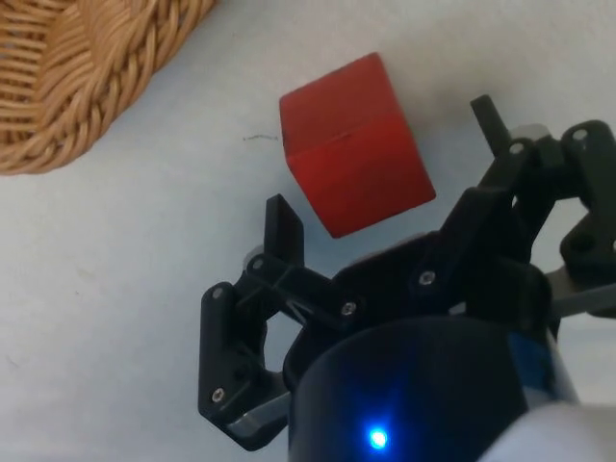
* **cube position in the image:** <353, 144>
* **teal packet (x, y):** No teal packet in this image.
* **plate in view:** False.
